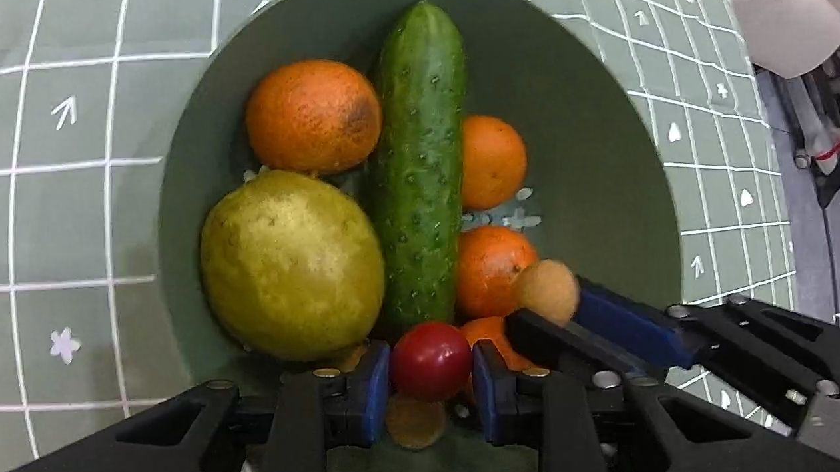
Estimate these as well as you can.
How far is it from the small red tomato at (430,361) over to the yellow-green pear at (292,265)?
A. 4.9 centimetres
B. 2.4 centimetres
C. 10.1 centimetres
D. 21.0 centimetres
Answer: A
Please tell me the depth of the green bowl at (602,110) as seen from the camera.
A. 12.3 centimetres
B. 20.4 centimetres
Answer: B
How much is the width of the small tan round fruit at (547,289)?
A. 0.7 centimetres
B. 1.3 centimetres
C. 2.4 centimetres
D. 0.4 centimetres
Answer: C
Checking: how far is the cucumber at (422,162) from the small tan round fruit at (547,289)?
A. 11.9 centimetres
B. 6.3 centimetres
C. 3.4 centimetres
D. 22.2 centimetres
Answer: B
between the small tan round fruit at (547,289) and the yellow-green pear at (292,265) which is further from camera
A. the yellow-green pear
B. the small tan round fruit
Answer: B
The cucumber at (422,162) is how far from the camera?
A. 74.3 centimetres
B. 36.3 centimetres
C. 152.4 centimetres
D. 17.7 centimetres
Answer: D
